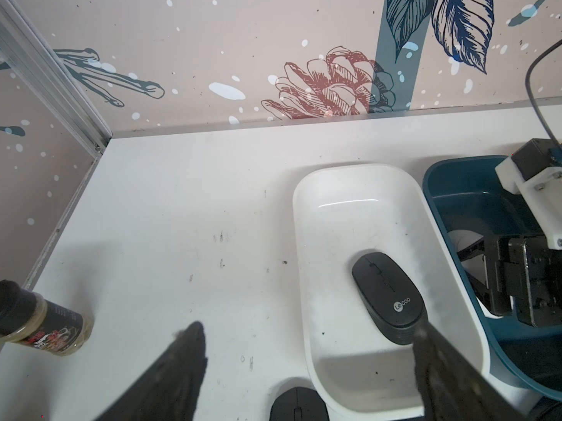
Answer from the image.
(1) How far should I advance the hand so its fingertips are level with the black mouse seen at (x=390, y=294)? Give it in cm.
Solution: 14.1 cm
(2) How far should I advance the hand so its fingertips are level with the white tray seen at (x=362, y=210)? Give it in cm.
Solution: 26.4 cm
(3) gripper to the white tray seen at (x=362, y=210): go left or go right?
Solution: Right
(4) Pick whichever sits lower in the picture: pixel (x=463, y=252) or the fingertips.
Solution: The fingertips
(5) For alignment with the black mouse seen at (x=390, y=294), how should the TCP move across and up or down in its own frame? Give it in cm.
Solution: Right: 9.1 cm and down: 14.2 cm
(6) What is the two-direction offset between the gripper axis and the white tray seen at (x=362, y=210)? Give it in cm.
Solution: Right: 8.1 cm and down: 11.7 cm
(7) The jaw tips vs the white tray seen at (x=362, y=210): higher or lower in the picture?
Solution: Lower
